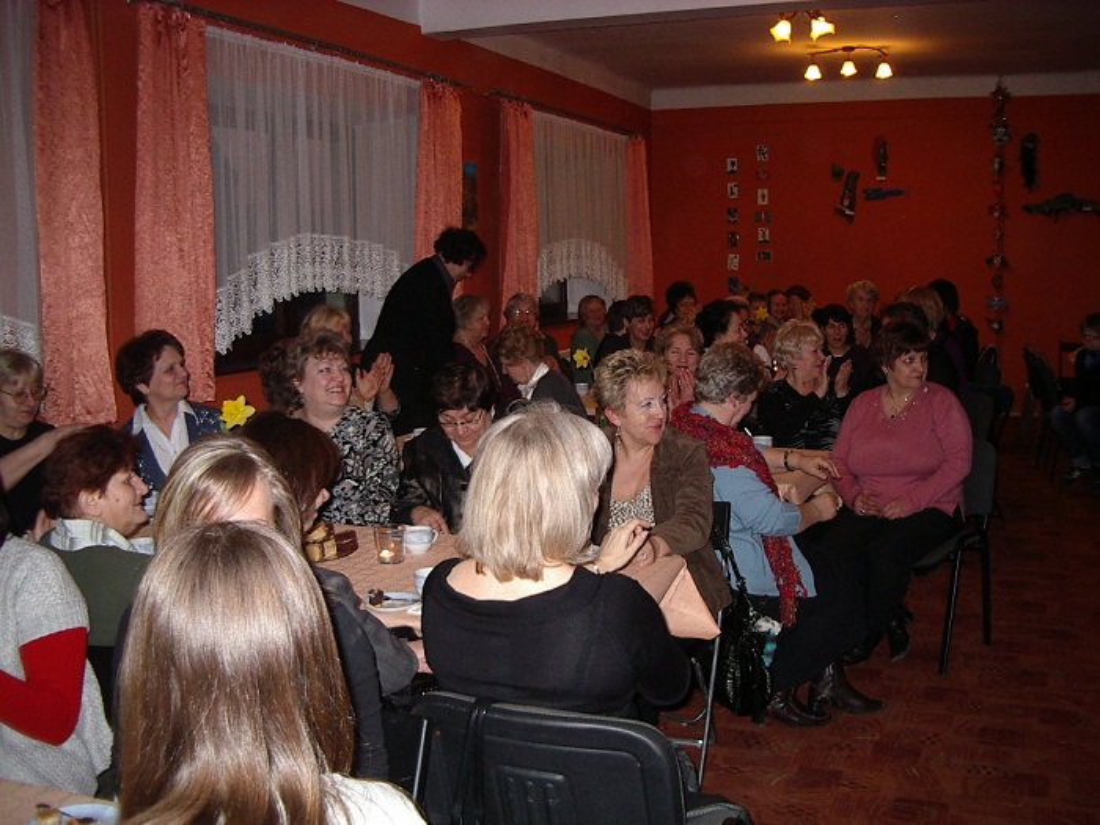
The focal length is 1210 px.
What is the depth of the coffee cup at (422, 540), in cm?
317.0
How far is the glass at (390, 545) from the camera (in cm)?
310.0
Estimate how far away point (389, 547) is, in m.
3.061
